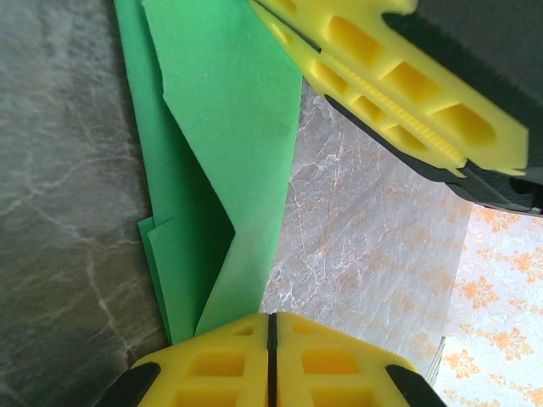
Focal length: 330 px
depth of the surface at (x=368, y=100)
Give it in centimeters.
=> It's about 7.7 cm away.
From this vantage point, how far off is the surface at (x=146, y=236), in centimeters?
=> Looks like 6.2 cm.
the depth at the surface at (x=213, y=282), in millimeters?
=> The depth is 76 mm.
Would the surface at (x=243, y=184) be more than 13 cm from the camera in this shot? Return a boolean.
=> False
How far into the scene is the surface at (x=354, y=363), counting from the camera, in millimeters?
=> Its depth is about 66 mm.
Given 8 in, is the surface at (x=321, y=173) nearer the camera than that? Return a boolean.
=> True
